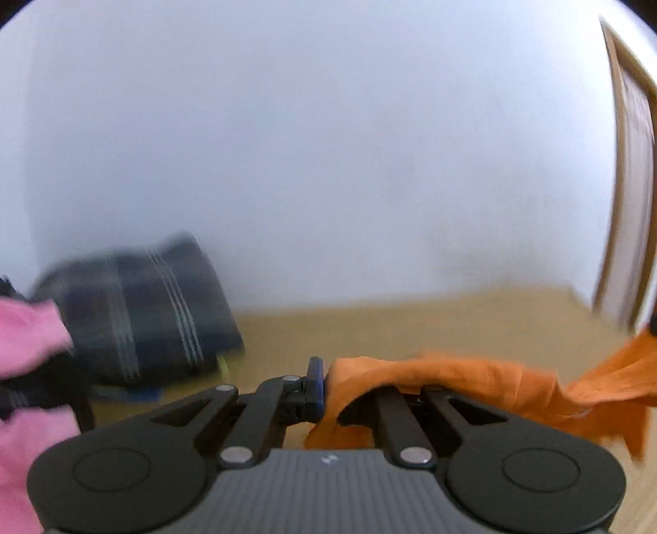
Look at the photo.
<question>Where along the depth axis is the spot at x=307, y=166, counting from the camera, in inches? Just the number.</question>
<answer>23.4</answer>
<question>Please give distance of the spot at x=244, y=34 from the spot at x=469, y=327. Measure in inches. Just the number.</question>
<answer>31.8</answer>
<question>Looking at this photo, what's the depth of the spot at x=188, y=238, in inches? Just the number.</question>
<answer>23.6</answer>
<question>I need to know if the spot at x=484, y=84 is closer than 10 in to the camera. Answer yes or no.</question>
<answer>No.</answer>
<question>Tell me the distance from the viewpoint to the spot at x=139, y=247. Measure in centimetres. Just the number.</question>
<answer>59.4</answer>
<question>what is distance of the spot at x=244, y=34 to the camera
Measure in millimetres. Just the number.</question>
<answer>447</answer>
